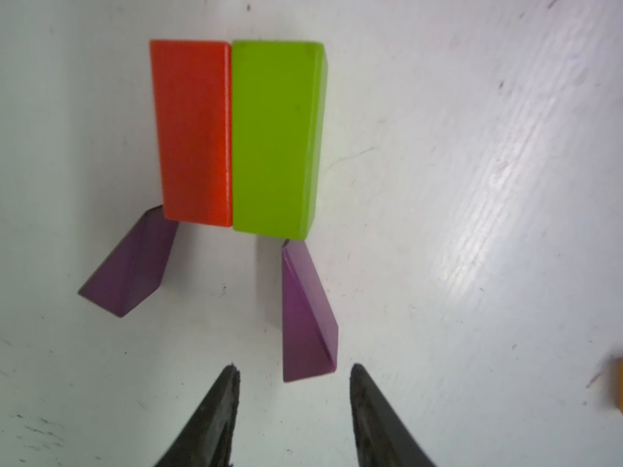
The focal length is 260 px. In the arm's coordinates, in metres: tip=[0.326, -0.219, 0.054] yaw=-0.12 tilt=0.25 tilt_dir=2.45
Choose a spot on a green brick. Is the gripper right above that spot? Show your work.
Green brick: pixel (280, 72)
Where the gripper would land: (304, 342)
Gap right in the image: about -0.007 m
Gap up in the image: about 0.095 m
Image right, in the arm's axes = (cos(yaw), sin(yaw)) = (cos(-0.12), sin(-0.12)) = (0.993, -0.120)
Image up, in the arm's axes = (-sin(yaw), cos(yaw)) = (0.120, 0.993)
Move = gap right * image right + gap up * image up = -0.007 * (0.993, -0.120) + 0.095 * (0.120, 0.993) = (0.004, 0.095) m
Goal = tip + move = (0.326, -0.219) + (0.004, 0.095) = (0.330, -0.124) m
Length of the move = sqrt(0.004^2 + 0.095^2) = 0.095 m
Lined up (within 0.02 m)? 0.095 >= 0.02, so no
